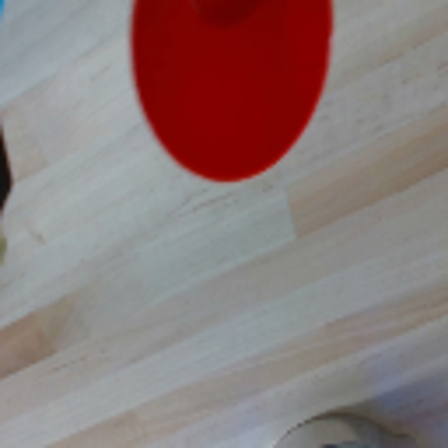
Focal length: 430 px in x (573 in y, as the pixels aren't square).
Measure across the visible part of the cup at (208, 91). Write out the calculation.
Real span ≈ 7.4 cm
Edge pixels: (138, 91), (320, 91)
Span in pixels = 320 - 138 = 182 px
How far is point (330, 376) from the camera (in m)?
0.367
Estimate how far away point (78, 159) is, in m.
0.269
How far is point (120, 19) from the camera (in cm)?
23.2
